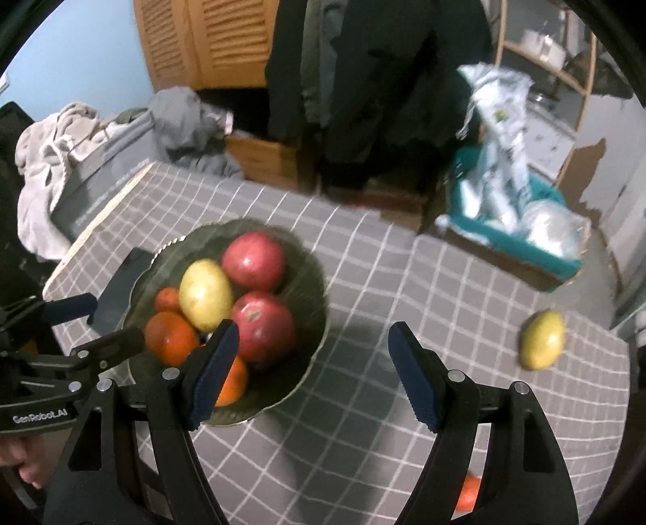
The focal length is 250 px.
If you crop this photo a little at a time from the top edge, which of the small orange fruit near [234, 387] or the pink apple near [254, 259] gets cut off first? the pink apple
With col = 1 - int(2 * x / width), which index would the yellow-green fruit near [205, 288] get, column 1 or column 0? column 1
Someone sees this photo directly on a screen. Which half, right or left, should they look at to find the yellow-green fruit near [205, 288]? left
